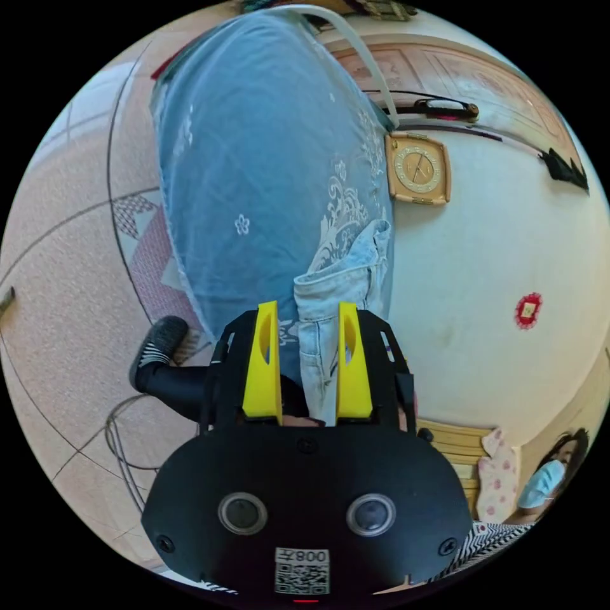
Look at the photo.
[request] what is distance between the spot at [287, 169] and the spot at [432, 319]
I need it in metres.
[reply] about 1.538 metres
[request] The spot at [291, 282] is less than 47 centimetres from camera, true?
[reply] yep
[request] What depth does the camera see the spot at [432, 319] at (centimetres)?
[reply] about 127.7 centimetres
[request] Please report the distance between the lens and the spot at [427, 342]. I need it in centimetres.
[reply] about 139.7 centimetres
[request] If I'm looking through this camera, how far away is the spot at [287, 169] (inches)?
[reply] about 7.8 inches
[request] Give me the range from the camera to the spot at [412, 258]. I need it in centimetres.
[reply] about 114.5 centimetres
